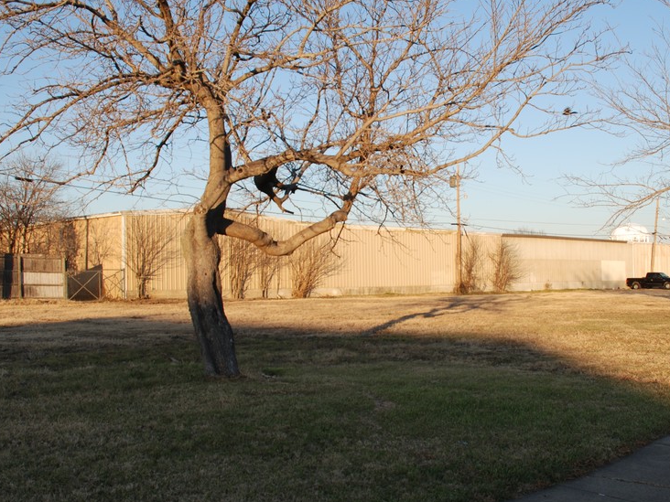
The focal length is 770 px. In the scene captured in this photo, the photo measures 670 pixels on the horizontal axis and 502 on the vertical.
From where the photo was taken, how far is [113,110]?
432 inches

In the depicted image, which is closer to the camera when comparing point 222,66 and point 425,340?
point 222,66

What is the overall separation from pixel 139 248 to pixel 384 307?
15.9m

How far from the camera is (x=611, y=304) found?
35.2m

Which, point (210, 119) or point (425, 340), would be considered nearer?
point (210, 119)

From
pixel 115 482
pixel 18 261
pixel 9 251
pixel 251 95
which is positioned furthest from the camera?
pixel 9 251

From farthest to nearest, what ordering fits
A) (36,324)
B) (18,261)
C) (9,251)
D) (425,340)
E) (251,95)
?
(9,251), (18,261), (36,324), (425,340), (251,95)

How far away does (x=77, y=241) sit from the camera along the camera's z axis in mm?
46461

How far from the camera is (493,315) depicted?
1094 inches

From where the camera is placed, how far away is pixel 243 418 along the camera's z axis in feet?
27.3

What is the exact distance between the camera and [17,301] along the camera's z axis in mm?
37729

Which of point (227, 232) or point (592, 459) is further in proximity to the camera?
point (227, 232)

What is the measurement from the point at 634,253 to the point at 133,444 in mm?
75617

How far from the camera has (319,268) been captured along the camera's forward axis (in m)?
49.3

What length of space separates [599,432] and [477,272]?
51.4m

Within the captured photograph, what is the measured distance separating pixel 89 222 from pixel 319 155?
124ft

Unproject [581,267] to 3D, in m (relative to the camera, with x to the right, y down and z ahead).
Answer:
(22.47, 1.49, 69.10)

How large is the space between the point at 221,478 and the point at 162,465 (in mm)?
657

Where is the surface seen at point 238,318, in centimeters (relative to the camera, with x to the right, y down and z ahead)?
(-334, 236, 2706)

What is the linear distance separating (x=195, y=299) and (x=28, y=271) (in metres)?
31.6

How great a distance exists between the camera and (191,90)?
36.3 ft

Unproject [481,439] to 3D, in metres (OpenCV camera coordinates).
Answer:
(1.44, 1.85, 7.47)

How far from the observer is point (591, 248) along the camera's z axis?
70010mm
